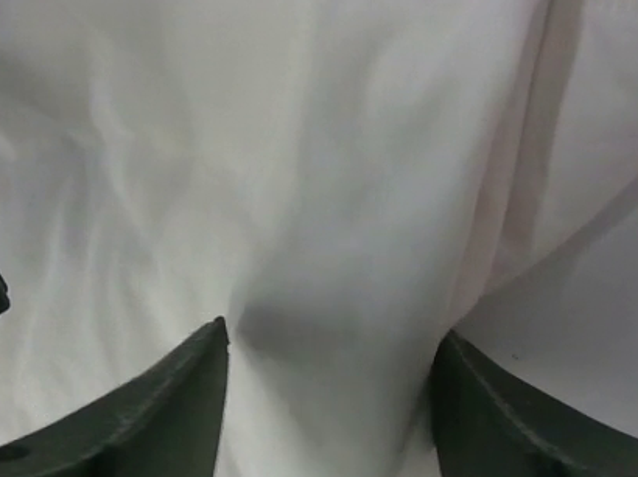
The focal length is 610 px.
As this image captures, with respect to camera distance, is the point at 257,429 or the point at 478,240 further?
the point at 257,429

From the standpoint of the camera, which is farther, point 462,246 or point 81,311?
point 81,311

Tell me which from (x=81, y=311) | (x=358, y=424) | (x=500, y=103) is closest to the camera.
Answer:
(x=500, y=103)

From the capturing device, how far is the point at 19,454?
75 millimetres

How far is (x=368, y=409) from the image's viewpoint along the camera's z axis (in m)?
0.140

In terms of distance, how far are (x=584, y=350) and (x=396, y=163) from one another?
0.058 m

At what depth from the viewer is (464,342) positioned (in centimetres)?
12.9

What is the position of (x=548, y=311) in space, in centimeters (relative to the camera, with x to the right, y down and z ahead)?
(5.2, 1.6, 13.5)

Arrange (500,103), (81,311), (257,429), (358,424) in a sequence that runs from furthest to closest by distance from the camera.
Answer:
1. (81,311)
2. (257,429)
3. (358,424)
4. (500,103)

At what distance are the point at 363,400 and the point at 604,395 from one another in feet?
0.175

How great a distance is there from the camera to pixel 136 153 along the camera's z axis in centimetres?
18.9

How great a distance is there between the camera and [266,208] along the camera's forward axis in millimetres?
157

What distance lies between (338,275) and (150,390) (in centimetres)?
5.4

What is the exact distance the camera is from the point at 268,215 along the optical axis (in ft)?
0.514

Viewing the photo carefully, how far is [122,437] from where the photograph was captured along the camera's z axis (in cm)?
8.1

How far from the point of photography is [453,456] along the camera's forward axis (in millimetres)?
121

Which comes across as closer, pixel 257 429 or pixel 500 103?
pixel 500 103

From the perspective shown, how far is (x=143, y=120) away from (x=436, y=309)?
106mm

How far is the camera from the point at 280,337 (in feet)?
0.504

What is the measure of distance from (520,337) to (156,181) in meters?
0.114

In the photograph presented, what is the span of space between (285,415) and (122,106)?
104 mm

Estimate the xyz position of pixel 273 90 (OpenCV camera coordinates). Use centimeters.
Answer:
(-1.1, -3.5, 14.7)

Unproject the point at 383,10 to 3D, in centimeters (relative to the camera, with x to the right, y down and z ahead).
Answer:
(1.3, -4.6, 12.3)
